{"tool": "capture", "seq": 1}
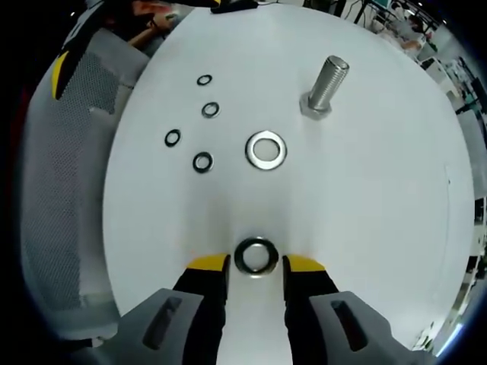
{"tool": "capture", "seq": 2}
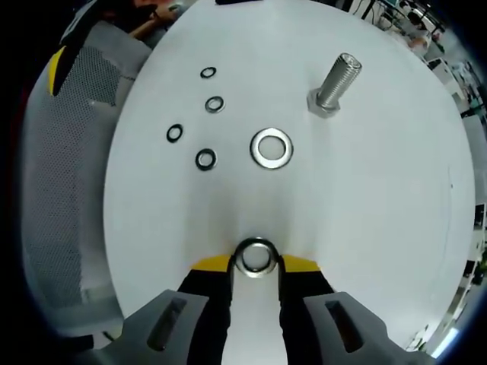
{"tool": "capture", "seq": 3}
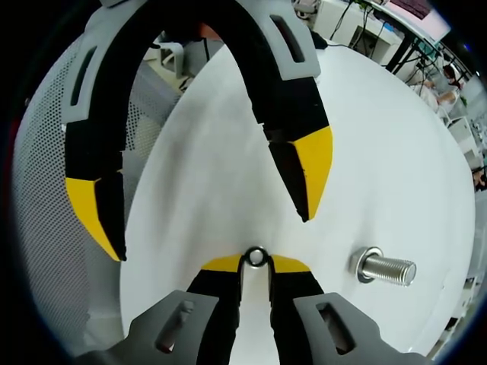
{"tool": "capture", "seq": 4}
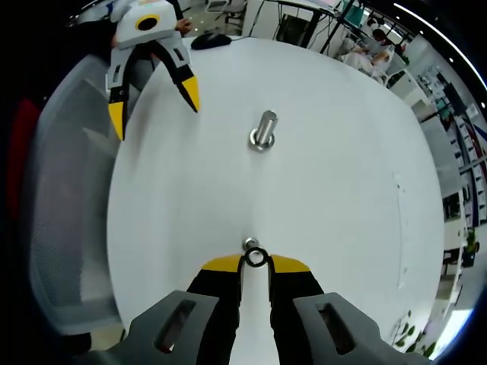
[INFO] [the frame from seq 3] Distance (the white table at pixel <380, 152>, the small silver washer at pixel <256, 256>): 18 cm
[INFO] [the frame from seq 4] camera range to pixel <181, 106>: 23 cm
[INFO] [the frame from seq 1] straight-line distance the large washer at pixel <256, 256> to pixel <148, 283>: 11 cm
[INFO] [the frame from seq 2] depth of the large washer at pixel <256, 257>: 12 cm
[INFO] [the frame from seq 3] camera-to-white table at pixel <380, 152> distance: 14 cm
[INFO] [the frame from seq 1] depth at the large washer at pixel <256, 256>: 12 cm
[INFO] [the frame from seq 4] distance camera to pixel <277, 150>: 24 cm
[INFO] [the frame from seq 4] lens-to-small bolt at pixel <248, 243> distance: 19 cm
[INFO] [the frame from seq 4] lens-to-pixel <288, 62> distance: 32 cm
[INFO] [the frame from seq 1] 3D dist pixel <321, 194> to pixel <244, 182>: 7 cm
